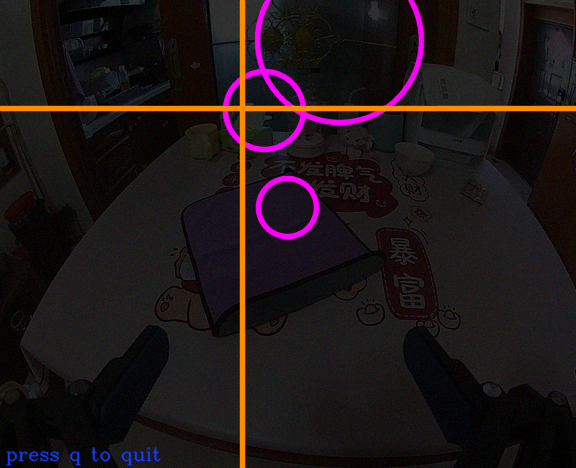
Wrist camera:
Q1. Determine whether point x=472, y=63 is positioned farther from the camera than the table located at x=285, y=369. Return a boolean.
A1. true

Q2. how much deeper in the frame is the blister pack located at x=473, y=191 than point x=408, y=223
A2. The blister pack located at x=473, y=191 is farther by 9.9 centimeters.

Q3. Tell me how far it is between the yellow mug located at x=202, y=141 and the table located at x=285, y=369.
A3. About 63.0 centimeters.

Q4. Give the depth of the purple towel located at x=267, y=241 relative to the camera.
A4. It's roughly 50.6 centimeters from the lens.

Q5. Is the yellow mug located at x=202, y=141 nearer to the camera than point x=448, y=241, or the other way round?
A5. That would be point x=448, y=241.

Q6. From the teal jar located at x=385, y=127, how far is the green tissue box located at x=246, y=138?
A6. Close to 40.8 centimeters.

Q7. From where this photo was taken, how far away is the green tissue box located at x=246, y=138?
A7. Roughly 74.7 centimeters from the viewpoint.

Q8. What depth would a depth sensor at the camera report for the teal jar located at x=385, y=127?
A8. Close to 75.9 centimeters.

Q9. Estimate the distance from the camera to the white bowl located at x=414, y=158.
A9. It's about 67.3 centimeters away.

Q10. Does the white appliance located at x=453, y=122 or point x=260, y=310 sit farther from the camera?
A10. The farther one is the white appliance located at x=453, y=122.

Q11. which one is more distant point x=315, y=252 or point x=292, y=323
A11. Point x=315, y=252 is more distant.

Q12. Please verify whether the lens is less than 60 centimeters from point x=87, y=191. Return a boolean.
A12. false

